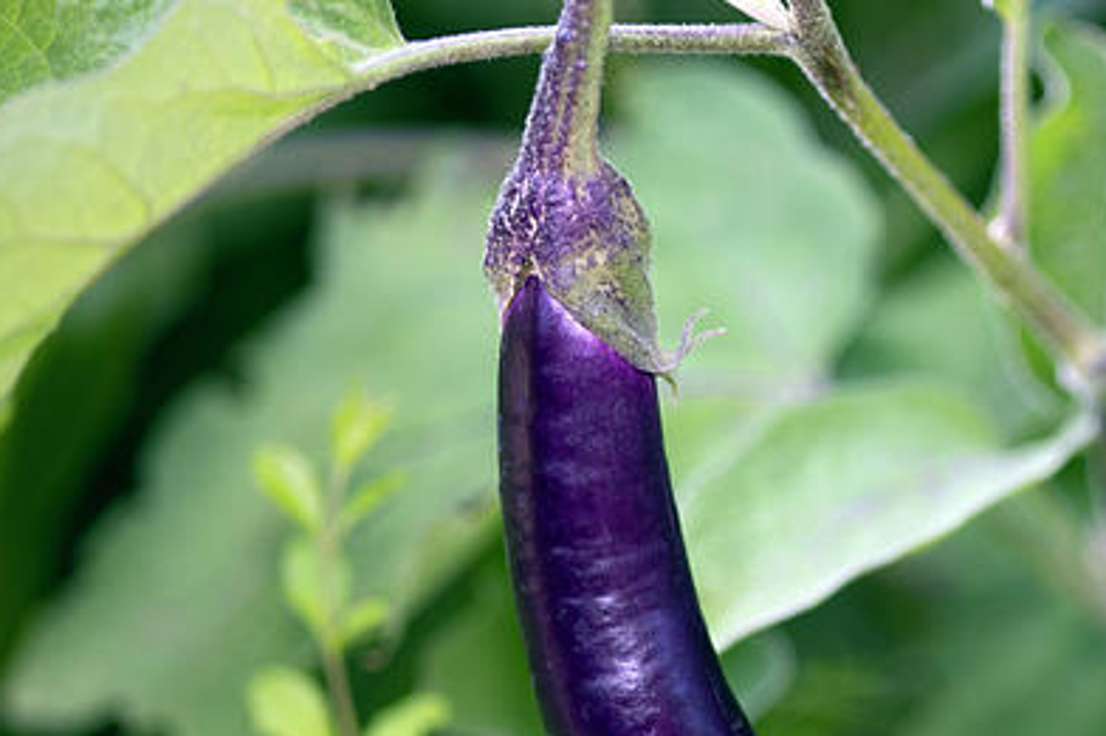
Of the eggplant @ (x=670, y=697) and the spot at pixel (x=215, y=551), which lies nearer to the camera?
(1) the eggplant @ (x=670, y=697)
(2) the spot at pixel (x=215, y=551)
1
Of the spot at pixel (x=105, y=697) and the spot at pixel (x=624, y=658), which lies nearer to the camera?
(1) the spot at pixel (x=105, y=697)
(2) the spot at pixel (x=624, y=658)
2
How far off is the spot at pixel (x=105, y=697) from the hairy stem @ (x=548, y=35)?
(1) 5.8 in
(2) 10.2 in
2
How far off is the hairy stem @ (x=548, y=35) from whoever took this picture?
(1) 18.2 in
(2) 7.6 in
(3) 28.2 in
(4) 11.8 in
1
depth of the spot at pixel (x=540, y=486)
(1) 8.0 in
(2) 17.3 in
2
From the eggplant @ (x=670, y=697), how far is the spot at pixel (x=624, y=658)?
0.3 in
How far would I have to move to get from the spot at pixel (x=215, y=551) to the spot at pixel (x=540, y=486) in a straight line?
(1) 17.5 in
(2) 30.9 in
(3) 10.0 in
3
